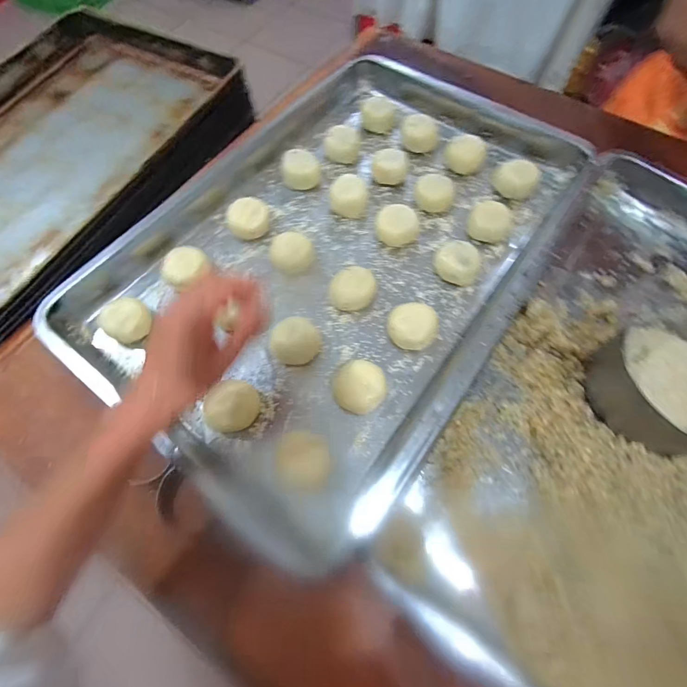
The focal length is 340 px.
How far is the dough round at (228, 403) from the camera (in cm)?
33.8
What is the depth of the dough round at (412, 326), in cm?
37.6
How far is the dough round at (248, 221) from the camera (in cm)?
43.2
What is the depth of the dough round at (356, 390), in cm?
35.2
